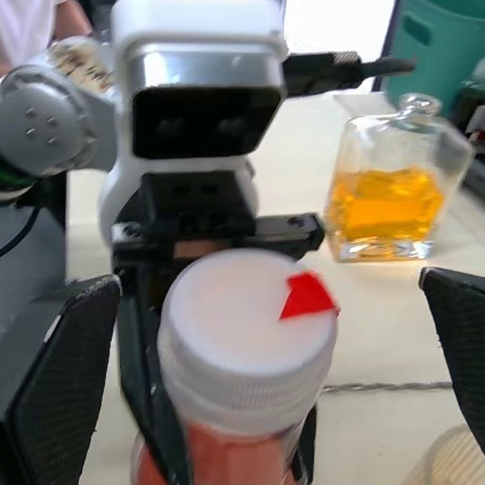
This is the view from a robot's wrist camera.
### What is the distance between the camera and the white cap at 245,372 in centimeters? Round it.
9cm

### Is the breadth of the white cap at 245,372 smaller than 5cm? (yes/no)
yes

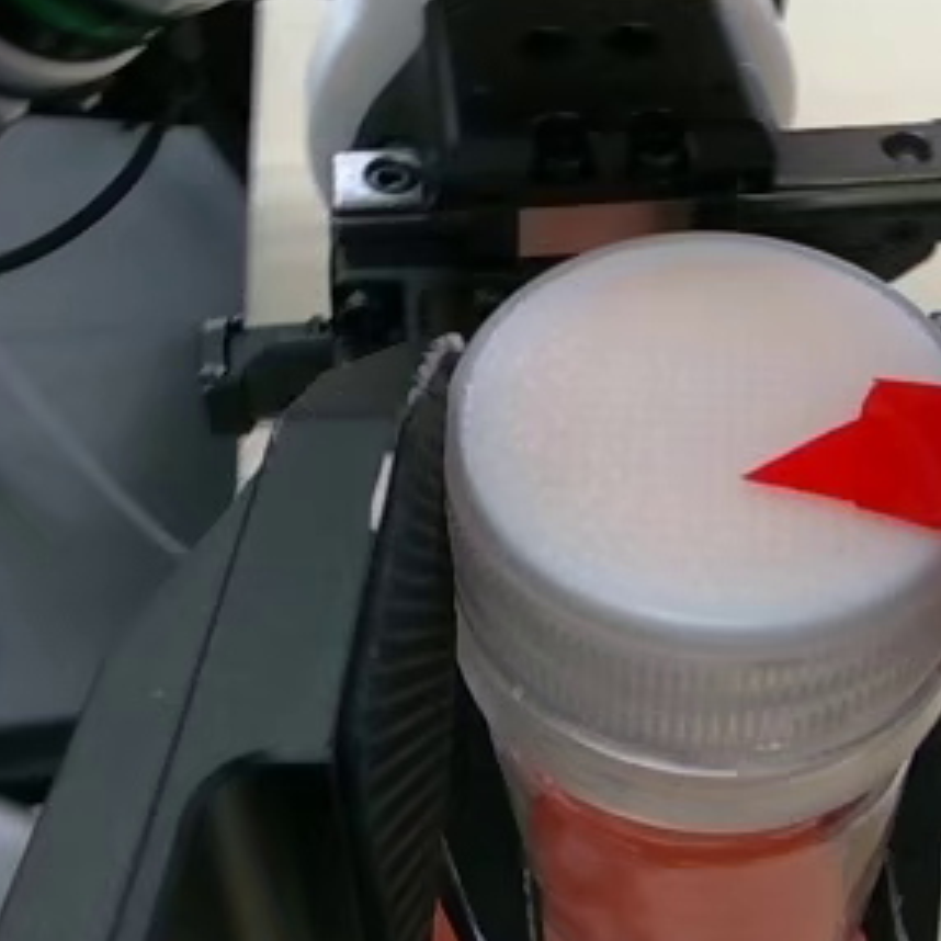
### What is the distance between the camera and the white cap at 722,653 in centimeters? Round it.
8cm

